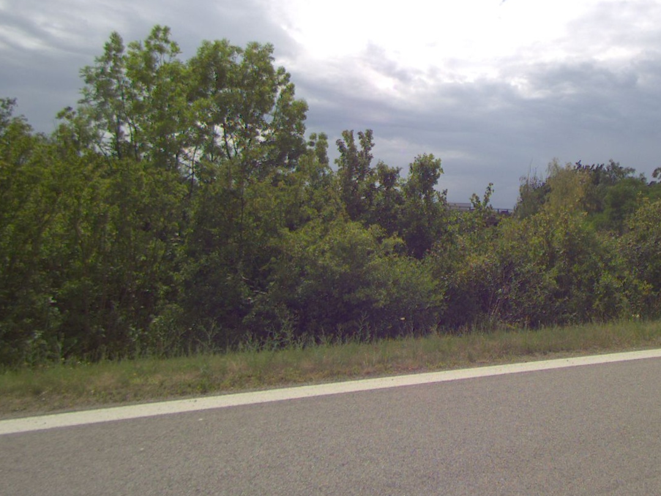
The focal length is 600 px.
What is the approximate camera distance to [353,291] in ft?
36.6

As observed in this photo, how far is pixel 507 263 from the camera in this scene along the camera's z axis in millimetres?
14539

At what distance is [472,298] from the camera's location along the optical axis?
1444 cm

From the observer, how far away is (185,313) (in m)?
10.8

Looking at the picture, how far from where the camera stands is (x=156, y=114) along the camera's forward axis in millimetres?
16777

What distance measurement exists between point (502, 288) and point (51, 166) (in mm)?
9957

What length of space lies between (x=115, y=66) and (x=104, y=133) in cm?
254

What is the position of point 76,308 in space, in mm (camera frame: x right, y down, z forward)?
(-4243, 974, 10949)

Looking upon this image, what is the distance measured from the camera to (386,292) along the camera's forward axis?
38.1 ft

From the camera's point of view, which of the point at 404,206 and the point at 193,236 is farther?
the point at 404,206

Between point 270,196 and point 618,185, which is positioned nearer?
point 270,196

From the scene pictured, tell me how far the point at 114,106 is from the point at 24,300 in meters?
8.20

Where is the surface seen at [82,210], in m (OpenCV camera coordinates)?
(-4.49, -0.68, 11.77)

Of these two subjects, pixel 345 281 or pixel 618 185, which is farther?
pixel 618 185

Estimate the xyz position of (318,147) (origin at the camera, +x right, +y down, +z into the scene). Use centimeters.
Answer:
(-32, -283, 1781)

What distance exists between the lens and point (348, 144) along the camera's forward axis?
18.5 m

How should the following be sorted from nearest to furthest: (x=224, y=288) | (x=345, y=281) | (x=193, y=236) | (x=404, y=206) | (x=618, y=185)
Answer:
(x=224, y=288) → (x=345, y=281) → (x=193, y=236) → (x=404, y=206) → (x=618, y=185)

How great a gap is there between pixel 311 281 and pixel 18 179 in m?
5.04

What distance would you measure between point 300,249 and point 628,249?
32.4 feet

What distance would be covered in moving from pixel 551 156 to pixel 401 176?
54.8 metres

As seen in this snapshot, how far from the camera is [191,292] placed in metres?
10.8

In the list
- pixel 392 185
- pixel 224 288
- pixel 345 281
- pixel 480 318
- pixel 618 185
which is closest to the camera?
pixel 224 288

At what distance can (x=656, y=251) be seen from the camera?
1751 centimetres
